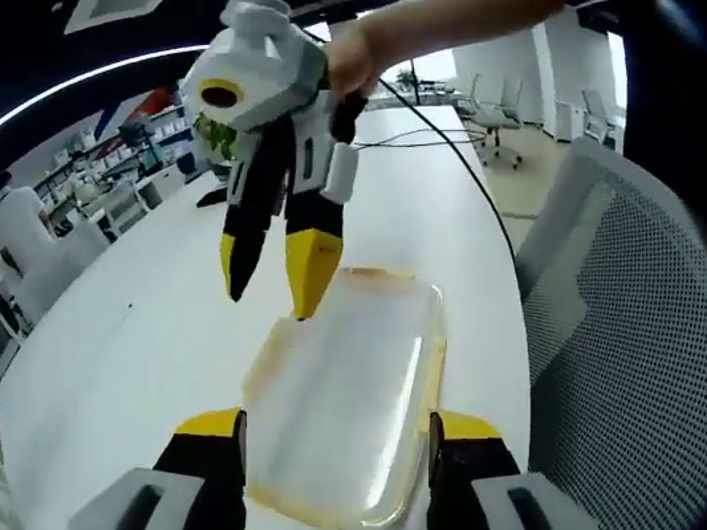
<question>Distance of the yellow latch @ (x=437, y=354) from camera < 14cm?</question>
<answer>No</answer>
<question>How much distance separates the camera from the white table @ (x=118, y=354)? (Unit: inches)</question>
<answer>The camera is 11.3in from the white table @ (x=118, y=354).</answer>
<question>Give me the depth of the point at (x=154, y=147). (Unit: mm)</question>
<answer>Approximately 3211mm.</answer>
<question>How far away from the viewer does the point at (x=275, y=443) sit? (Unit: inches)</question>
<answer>Somewhere near 7.2in.</answer>
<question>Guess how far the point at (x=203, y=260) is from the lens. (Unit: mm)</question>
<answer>Depth: 447mm.</answer>
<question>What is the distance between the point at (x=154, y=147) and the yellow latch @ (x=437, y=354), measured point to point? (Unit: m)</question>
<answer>About 4.693m apart.</answer>
